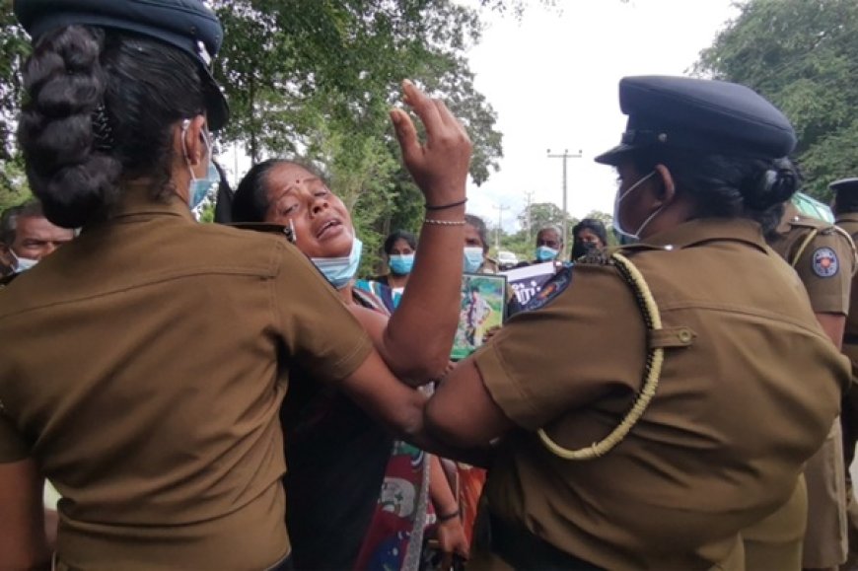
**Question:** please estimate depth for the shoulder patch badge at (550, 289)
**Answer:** The z-distance from the camera to the shoulder patch badge at (550, 289) is 4.2 feet.

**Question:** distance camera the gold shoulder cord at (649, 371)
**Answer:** From the lens, the gold shoulder cord at (649, 371) is about 3.9 feet away.

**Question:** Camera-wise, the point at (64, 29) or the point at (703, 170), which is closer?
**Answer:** In this photo, of the point at (64, 29) and the point at (703, 170), the one closer to the camera is the point at (64, 29).

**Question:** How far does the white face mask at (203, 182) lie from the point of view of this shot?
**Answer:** From the lens, the white face mask at (203, 182) is about 4.2 feet away.

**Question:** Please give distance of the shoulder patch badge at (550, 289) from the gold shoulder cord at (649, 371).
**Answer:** The distance from the shoulder patch badge at (550, 289) to the gold shoulder cord at (649, 371) is 0.6 feet.

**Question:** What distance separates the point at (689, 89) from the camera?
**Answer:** The distance from the camera to the point at (689, 89) comes out to 4.3 feet.

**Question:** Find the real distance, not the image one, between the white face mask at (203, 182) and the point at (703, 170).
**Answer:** The straight-line distance between the white face mask at (203, 182) and the point at (703, 170) is 2.2 feet.

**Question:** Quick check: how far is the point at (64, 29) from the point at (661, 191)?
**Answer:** The Euclidean distance from the point at (64, 29) to the point at (661, 191) measures 2.6 feet.

